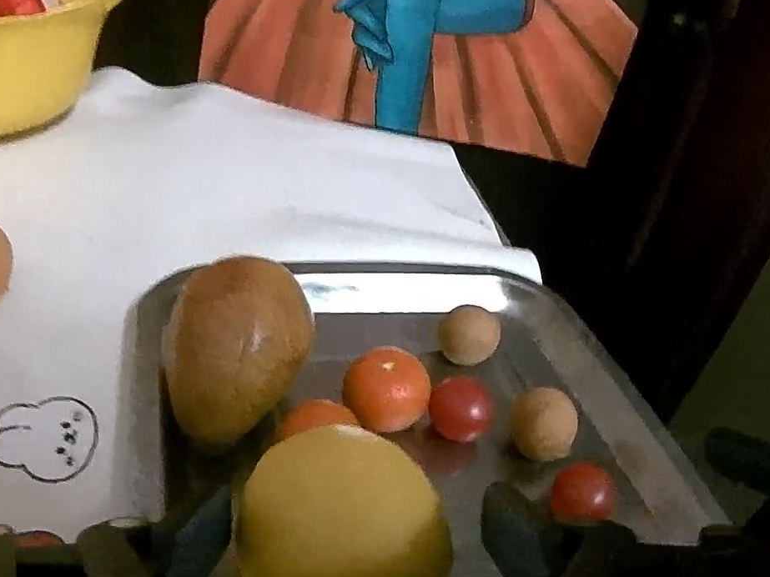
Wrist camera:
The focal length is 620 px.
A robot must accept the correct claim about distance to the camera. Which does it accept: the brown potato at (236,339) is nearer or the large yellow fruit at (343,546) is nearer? The large yellow fruit is nearer.
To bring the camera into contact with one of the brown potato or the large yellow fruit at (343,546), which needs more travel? The brown potato.
